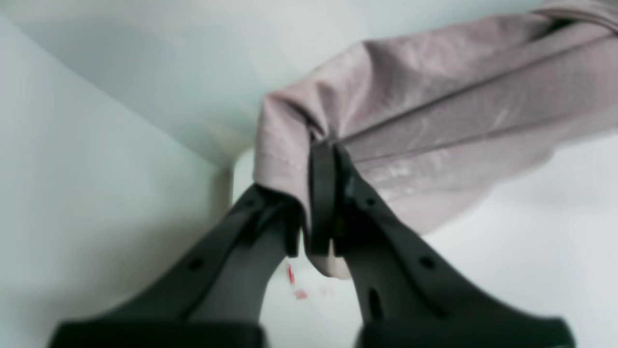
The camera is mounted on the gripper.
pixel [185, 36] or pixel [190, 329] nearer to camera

It looks like pixel [190, 329] is nearer.

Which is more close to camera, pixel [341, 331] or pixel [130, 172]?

Going with pixel [341, 331].

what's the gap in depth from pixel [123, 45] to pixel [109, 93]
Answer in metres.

Around 0.075 metres deeper.

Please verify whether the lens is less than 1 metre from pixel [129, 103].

Yes

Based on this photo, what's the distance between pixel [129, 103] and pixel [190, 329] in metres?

About 0.655 metres apart.

